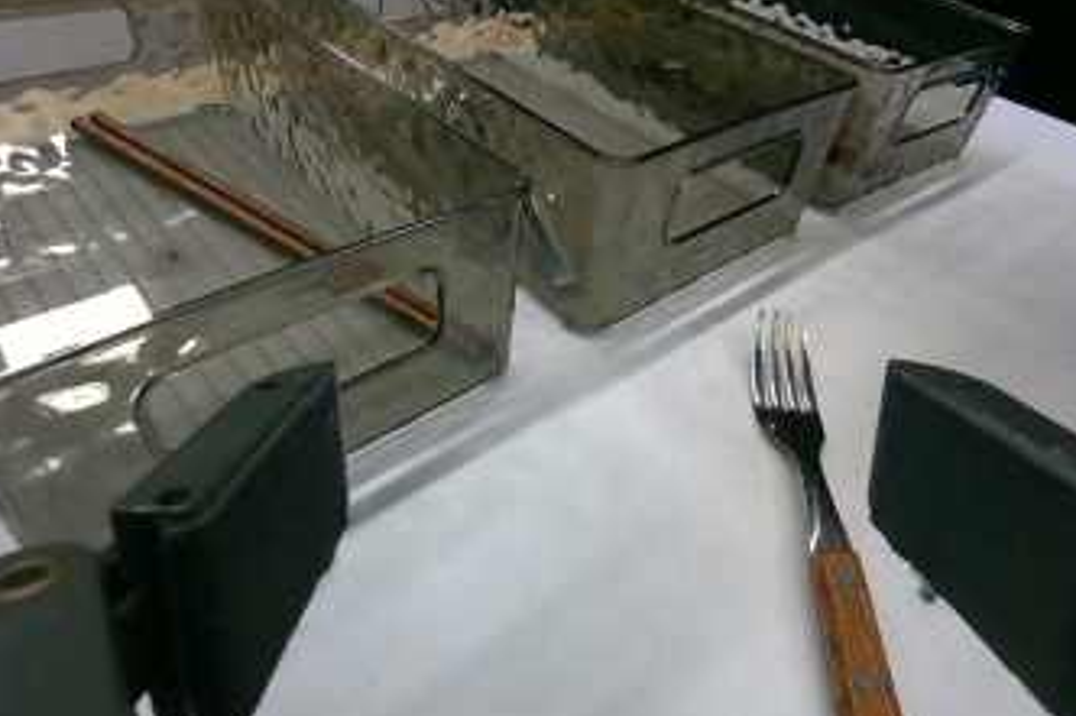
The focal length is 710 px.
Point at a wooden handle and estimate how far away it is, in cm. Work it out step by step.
Pixel: (860, 678)
Edges: (828, 651), (879, 640)
Size in pixels = √((879 - 828)² + (651 - 640)²) = 52 px
Real size ≈ 1.4 cm
Distance = focal length × real size / size in pixels = 710 × 1.4 / 52 = 19.1 cm
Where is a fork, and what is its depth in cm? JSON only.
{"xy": [779, 374], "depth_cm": 27.2}
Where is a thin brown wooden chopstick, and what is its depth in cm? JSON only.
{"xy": [111, 137], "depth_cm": 33.5}
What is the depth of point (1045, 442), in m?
0.07
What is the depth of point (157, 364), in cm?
15.5
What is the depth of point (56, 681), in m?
0.05
